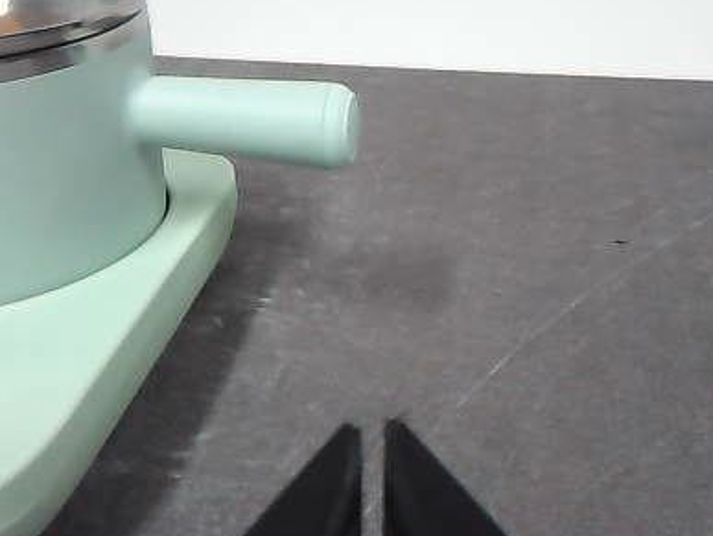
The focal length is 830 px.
1. For the log: distance between the surface at (548, 212) and the surface at (233, 196)? I need it in centimetres.
19.5 cm.
2. Please identify which of the surface at (548, 212) and the surface at (205, 446) is nearest the camera.
The surface at (205, 446).
3. As seen in the photo, which lies farther from the camera: the surface at (192, 183) or the surface at (17, 297)?
The surface at (192, 183).
4. What's the range from the camera to the surface at (432, 65)? I need it in centimetres.
72.0 cm.
